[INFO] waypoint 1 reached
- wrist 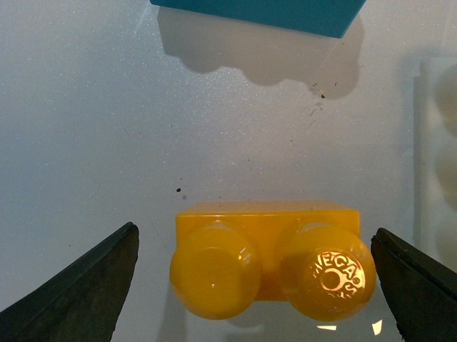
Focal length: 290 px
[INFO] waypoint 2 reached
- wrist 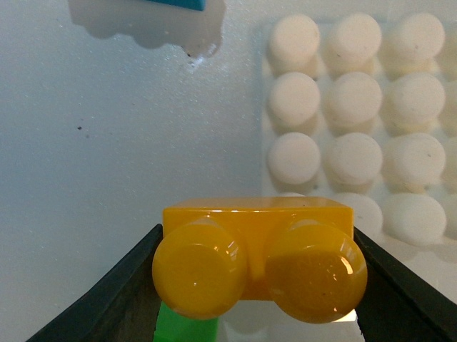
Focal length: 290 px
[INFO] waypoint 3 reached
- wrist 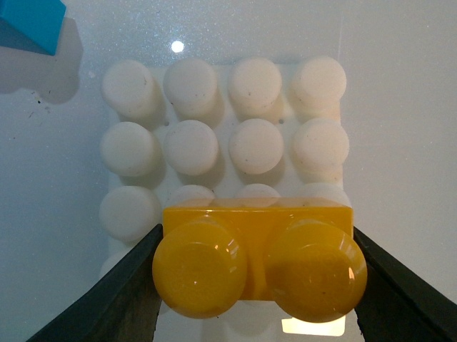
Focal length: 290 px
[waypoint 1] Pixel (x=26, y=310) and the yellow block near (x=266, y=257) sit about 63 millimetres from each other.
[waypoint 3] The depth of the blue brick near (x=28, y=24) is 142 millimetres.
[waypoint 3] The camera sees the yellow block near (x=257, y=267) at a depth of 86 millimetres.
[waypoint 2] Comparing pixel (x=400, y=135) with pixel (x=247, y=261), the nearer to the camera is pixel (x=247, y=261).
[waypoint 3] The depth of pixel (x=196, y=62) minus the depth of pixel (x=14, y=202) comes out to -24 millimetres.
